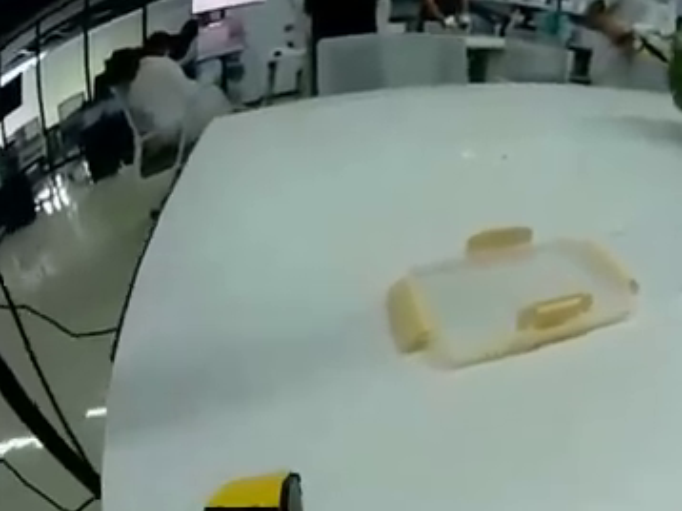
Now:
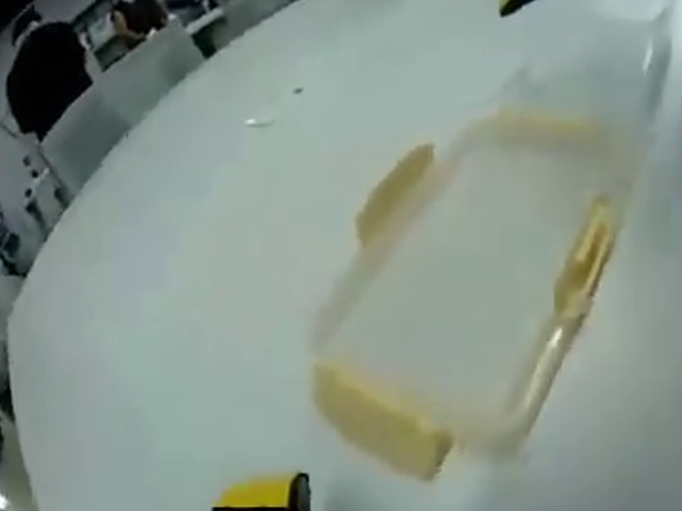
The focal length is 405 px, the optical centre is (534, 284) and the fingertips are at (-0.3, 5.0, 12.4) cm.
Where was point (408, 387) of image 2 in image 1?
[431, 313]
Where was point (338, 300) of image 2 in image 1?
[436, 264]
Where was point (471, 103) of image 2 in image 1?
[586, 228]
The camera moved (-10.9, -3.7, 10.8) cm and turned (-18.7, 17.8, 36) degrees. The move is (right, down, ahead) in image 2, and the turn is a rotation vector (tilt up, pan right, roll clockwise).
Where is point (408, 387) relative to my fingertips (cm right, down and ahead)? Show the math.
Match in image 1: (431, 313)
Lens distortion: small
With the camera's turn undone = (431, 313) rotated by (18.7, -17.8, -36) degrees = (289, 288)
Shift in x = 289 - 408 = -119 px
Pixels from centre = 289 - 534 = -245 px
Depth = (focal length × move right - pixels from centre × move ahead) / shift = (405 × (-10.9) - (-245) × 10.8) / (-119) = (-4414.5 - (-2646)) / (-119) = -1768.5 / (-119) = 14.9 cm
Right of the camera ≈ -4.9 cm
Down from the camera ≈ 4.0 cm
Offset = (right, down, depth) - fingertips = (-4.9, 4.0, 14.9) - (-0.3, 5.0, 12.4) = (-4.6, -1.0, 2.5) cm
Is that point where the fingertips would close? no
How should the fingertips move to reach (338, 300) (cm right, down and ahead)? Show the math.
Match in image 1: (436, 264)
Lens distortion: too large to triangulate
Depth by eye ≈ 18.0 cm
Right of the camera ≈ -9.5 cm
Down from the camera ≈ 0.8 cm
Offset = (right, down, depth) - fingertips = (-9.5, 0.8, 18.0) - (-0.3, 5.0, 12.4) = (-9.2, -4.2, 5.6) cm
Is that point where the fingertips would close? no
